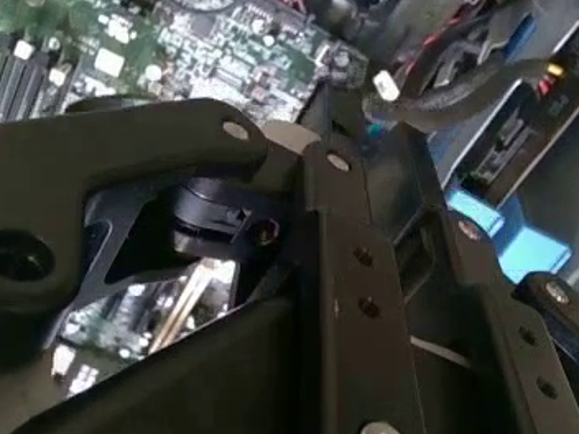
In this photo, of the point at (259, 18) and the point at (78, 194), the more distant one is the point at (259, 18).
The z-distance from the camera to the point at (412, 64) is 11.1 inches.
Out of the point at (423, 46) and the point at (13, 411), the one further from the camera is the point at (423, 46).
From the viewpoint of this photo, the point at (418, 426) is 2.7 inches away.
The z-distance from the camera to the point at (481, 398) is 3.3 inches.
